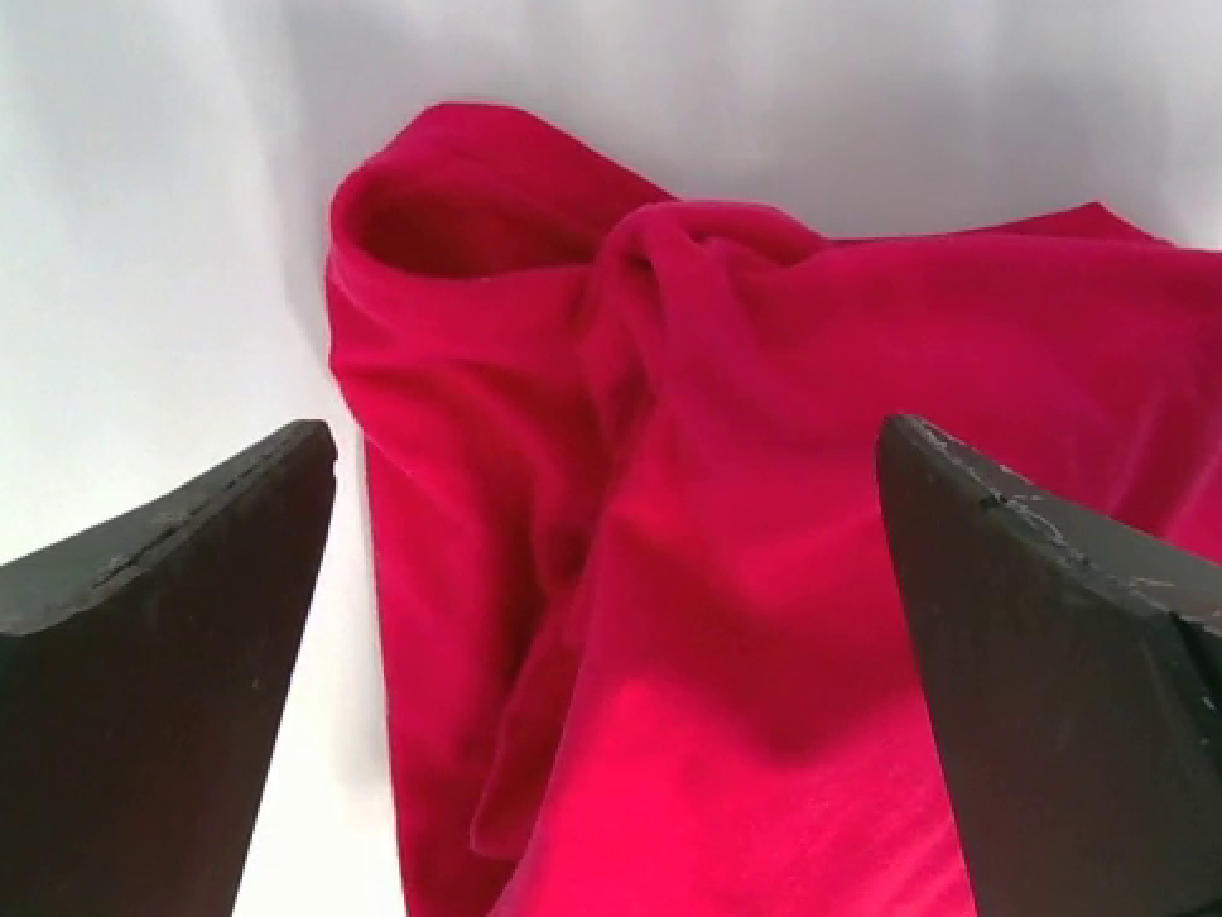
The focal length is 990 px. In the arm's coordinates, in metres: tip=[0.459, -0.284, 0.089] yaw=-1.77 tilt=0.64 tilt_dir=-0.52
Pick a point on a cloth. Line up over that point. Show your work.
Cloth: pixel (619, 387)
Spot straight below the gripper: (538, 339)
Error right in the picture ≈ 0.015 m
Error up in the picture ≈ -0.008 m
Picture right, in the arm's axes = (cos(yaw), sin(yaw)) = (cos(-1.77), sin(-1.77)) = (-0.198, -0.980)
Picture up, in the arm's axes = (-sin(yaw), cos(yaw)) = (0.980, -0.198)
Move = error right × picture right + error up × picture up = 0.015 × (-0.198, -0.980) + (-0.008) × (0.980, -0.198) = (-0.011, -0.013) m
New position = tip + move = (0.459, -0.284) + (-0.011, -0.013) = (0.448, -0.297) m
Length of the move = √((-0.011)² + (-0.013)²) = 0.017 m
Lined up already (within 0.02 m)? 0.017 < 0.02, so yes
